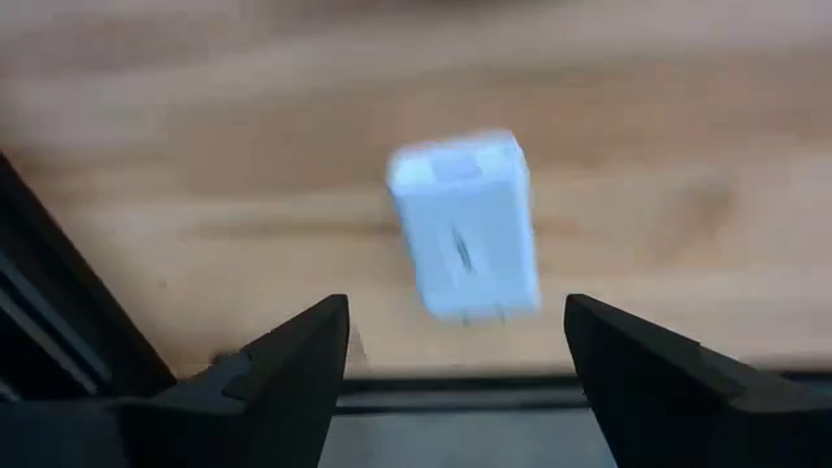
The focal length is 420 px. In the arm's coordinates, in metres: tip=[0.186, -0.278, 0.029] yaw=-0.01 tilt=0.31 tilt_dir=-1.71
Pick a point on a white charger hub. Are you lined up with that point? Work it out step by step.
White charger hub: at (458, 180)
Going straight down, the gripper lands at: (456, 270)
Error right in the picture ≈ 0.000 m
Error up in the picture ≈ 0.027 m
Picture right, in the arm's axes = (cos(yaw), sin(yaw)) = (cos(-0.01), sin(-0.01)) = (1.000, -0.010)
Picture up, in the arm's axes = (-sin(yaw), cos(yaw)) = (0.010, 1.000)
Move = error right × picture right + error up × picture up = 0.000 × (1.000, -0.010) + 0.027 × (0.010, 1.000) = (0.000, 0.027) m
New position = tip + move = (0.186, -0.278) + (0.000, 0.027) = (0.186, -0.251) m
Length of the move = √(0.000² + 0.027²) = 0.027 m
Lined up (within 0.02 m)? 0.027 ≥ 0.02, so no
